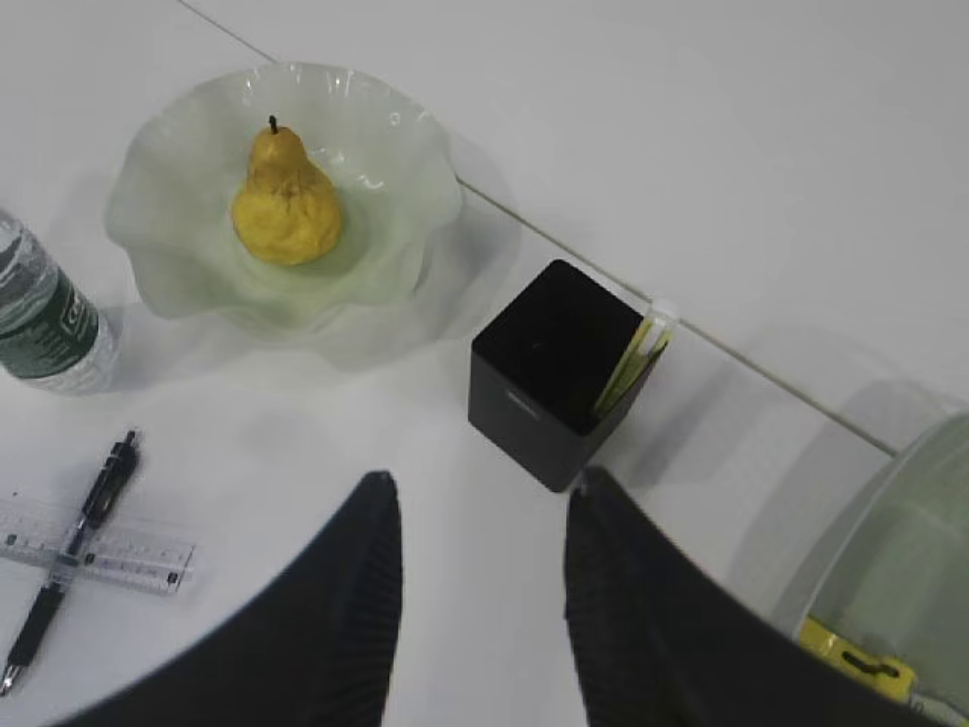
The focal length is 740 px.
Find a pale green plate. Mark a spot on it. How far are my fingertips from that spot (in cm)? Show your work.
Where the fingertips would meet: at (480, 490), depth ~ 12.1 cm
Pale green plate: at (379, 144), depth ~ 53.0 cm
Forward = object depth - fingertip depth = 53.0 - 12.1 = 40.9 cm
Right of the fingertips ~ -7.6 cm
Down from the fingertips ~ -16.1 cm
Total distance = sqrt(forward**2 + right**2 + down**2) = sqrt(40.9**2 + (-7.6)**2 + (-16.1)**2) = 44.6 cm
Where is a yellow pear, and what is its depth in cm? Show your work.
Pixel: (288, 218)
Edges: (249, 159), (317, 256)
Size in the image = sqrt((317 - 249)**2 + (256 - 159)**2) = 118 px
True size ~ 7.1 cm
Distance = focal length * true size / size in the image = 740 * 7.1 / 118 = 44.5 cm
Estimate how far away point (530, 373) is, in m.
0.362
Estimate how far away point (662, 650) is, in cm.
7.1
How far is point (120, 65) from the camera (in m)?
0.595
